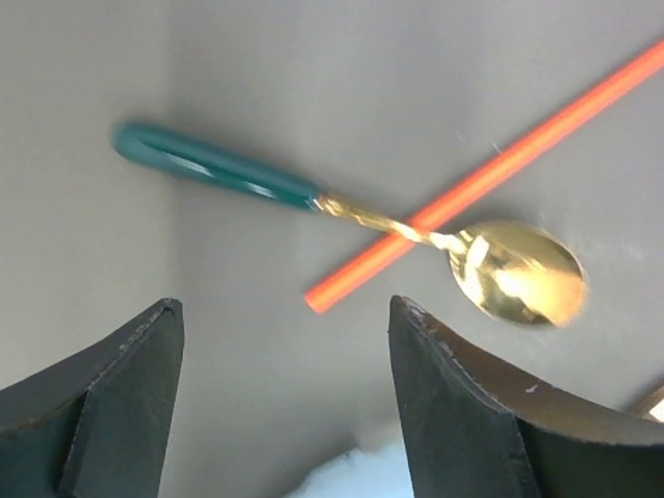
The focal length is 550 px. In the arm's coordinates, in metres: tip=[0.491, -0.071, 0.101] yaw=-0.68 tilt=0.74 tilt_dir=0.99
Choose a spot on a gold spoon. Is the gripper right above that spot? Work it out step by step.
Gold spoon: at (512, 267)
Going straight down, the gripper lands at: (303, 261)
Gap right in the picture: about 0.081 m
Gap up in the picture: about 0.000 m
Picture right, in the arm's axes = (cos(yaw), sin(yaw)) = (cos(-0.68), sin(-0.68)) = (0.778, -0.629)
Picture up, in the arm's axes = (-sin(yaw), cos(yaw)) = (0.629, 0.778)
Move = gap right * picture right + gap up * picture up = 0.081 * (0.778, -0.629) + 0.000 * (0.629, 0.778) = (0.063, -0.051) m
Goal = tip + move = (0.491, -0.071) + (0.063, -0.051) = (0.554, -0.122) m
Length of the move = sqrt(0.063^2 + (-0.051)^2) = 0.081 m
Lined up (within 0.02 m)? 0.081 >= 0.02, so no
